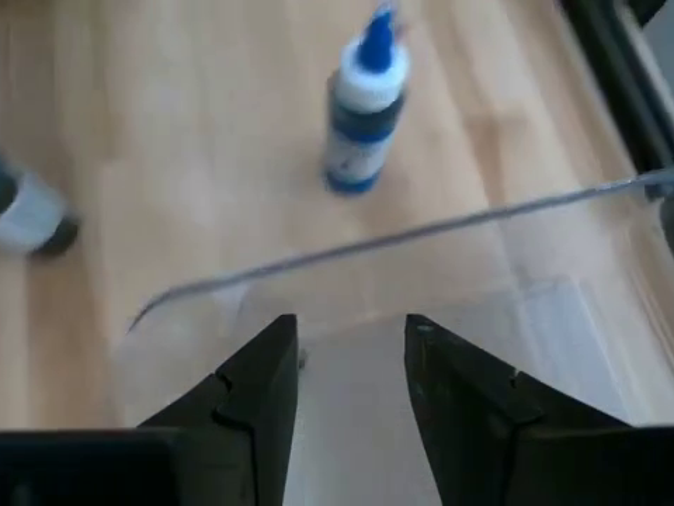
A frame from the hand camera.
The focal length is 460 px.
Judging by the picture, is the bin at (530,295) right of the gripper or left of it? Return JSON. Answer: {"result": "right"}
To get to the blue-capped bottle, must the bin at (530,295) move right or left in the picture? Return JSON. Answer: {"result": "left"}
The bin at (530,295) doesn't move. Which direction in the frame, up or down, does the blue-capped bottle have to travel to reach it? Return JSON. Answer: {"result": "down"}
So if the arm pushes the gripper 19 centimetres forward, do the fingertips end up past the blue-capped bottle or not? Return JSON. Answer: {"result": true}
